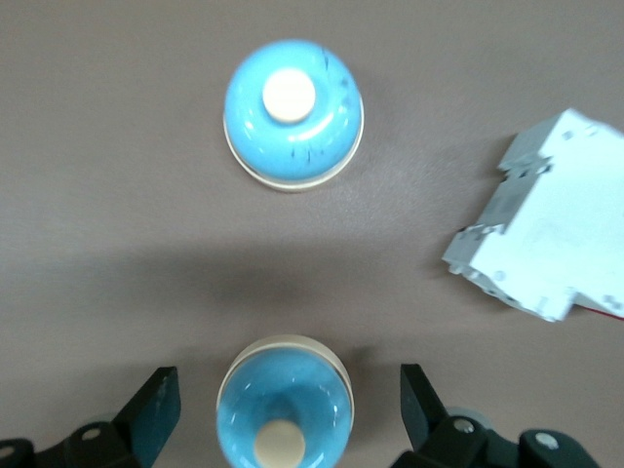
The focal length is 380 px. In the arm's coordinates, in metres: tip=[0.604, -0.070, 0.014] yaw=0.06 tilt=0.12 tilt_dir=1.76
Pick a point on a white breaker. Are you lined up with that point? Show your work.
White breaker: at (545, 230)
Where the gripper would land: (289, 372)
Error right in the picture ≈ 0.104 m
Error up in the picture ≈ 0.060 m
Picture right, in the arm's axes = (cos(yaw), sin(yaw)) = (cos(0.06), sin(0.06)) = (0.998, 0.060)
Picture up, in the arm's axes = (-sin(yaw), cos(yaw)) = (-0.060, 0.998)
Move = error right × picture right + error up × picture up = 0.104 × (0.998, 0.060) + 0.060 × (-0.060, 0.998) = (0.100, 0.066) m
Goal = tip + move = (0.604, -0.070) + (0.100, 0.066) = (0.704, -0.004) m
Distance to move = √(0.100² + 0.066²) = 0.120 m
Lined up (within 0.02 m)? 0.120 ≥ 0.02, so no
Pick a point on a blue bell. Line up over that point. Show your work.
Blue bell: at (284, 409)
Where the gripper would land: (289, 372)
Error right in the picture ≈ -0.001 m
Error up in the picture ≈ -0.010 m
Picture right, in the arm's axes = (cos(yaw), sin(yaw)) = (cos(0.06), sin(0.06)) = (0.998, 0.060)
Picture up, in the arm's axes = (-sin(yaw), cos(yaw)) = (-0.060, 0.998)
Move = error right × picture right + error up × picture up = -0.001 × (0.998, 0.060) + (-0.010) × (-0.060, 0.998) = (0.000, -0.010) m
Goal = tip + move = (0.604, -0.070) + (0.000, -0.010) = (0.604, -0.080) m
Distance to move = √(0.000² + (-0.010)²) = 0.010 m
Lined up before moving (within 0.02 m)? 0.010 < 0.02, so yes
